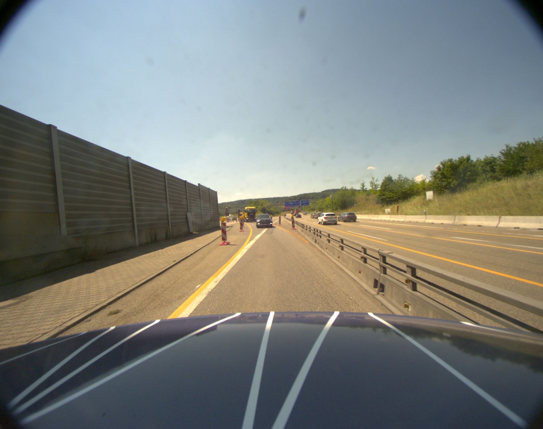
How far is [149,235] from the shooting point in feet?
41.8

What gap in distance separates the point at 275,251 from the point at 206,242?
6.04m

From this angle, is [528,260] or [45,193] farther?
[45,193]

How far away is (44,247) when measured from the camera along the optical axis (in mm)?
6470

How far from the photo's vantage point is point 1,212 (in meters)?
5.79

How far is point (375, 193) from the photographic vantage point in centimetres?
7057

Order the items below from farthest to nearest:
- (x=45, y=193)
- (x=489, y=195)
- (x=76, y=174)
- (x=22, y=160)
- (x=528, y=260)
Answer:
(x=489, y=195) > (x=76, y=174) > (x=45, y=193) > (x=22, y=160) > (x=528, y=260)

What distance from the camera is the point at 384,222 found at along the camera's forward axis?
2610 centimetres

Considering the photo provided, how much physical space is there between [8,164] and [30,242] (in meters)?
2.52

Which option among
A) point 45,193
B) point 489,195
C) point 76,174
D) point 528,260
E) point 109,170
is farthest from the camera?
point 489,195

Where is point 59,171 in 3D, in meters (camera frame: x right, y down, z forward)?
(-8.41, -1.80, 7.54)

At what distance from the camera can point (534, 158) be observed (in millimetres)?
18328

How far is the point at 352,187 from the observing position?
260ft

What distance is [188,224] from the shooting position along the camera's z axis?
1877cm

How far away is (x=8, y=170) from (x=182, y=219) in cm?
1203

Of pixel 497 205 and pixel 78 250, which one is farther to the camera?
pixel 497 205

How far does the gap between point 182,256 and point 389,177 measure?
64094 mm

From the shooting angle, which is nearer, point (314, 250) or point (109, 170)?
point (314, 250)

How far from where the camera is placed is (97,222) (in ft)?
29.6

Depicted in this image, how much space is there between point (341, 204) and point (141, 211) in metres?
72.6

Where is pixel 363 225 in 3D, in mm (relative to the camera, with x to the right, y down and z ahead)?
(11091, 1037, 23372)

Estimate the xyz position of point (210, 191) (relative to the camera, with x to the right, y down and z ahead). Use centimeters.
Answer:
(-894, -356, 2745)

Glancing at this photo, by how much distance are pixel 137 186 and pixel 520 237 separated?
22.0 m
